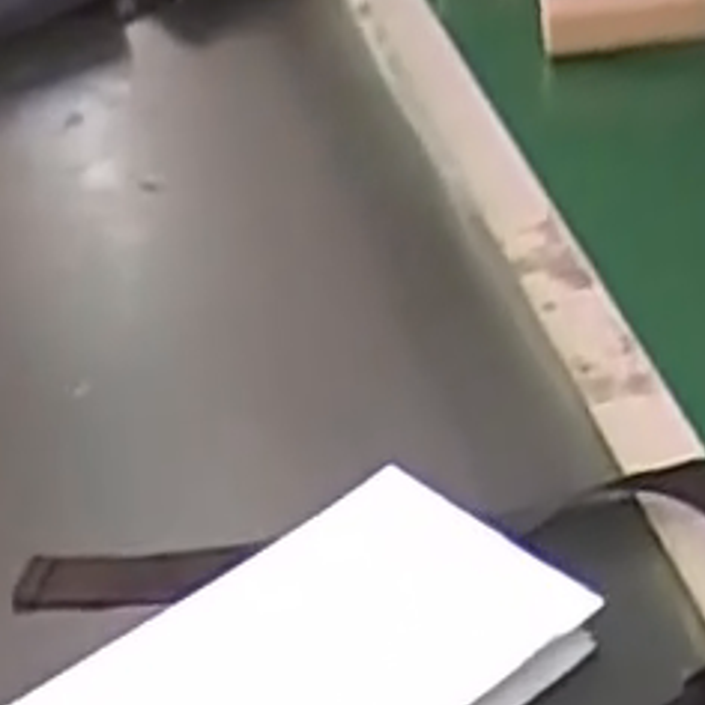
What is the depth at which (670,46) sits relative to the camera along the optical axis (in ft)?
3.02

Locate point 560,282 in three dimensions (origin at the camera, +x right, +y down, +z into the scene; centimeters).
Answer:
(8.5, -2.9, 74.0)

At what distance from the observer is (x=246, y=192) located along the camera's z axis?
843mm

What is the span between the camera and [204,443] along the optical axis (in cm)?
81.3

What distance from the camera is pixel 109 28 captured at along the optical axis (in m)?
0.98

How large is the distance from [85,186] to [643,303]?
0.27 m

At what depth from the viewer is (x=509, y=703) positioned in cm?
53.8

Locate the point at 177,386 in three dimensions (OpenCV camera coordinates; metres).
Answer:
(-0.077, 0.016, 0.805)

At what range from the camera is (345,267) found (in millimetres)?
787

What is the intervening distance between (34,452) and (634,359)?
0.938 feet

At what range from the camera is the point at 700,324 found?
856 millimetres

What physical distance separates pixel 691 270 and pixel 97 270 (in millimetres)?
284

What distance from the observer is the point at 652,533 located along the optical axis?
609 mm

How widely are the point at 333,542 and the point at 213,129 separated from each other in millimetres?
368

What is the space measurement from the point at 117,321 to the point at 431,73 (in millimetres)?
215

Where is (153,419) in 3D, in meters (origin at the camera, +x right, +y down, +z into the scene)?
(-0.088, 0.030, 0.811)

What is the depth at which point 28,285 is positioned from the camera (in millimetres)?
801
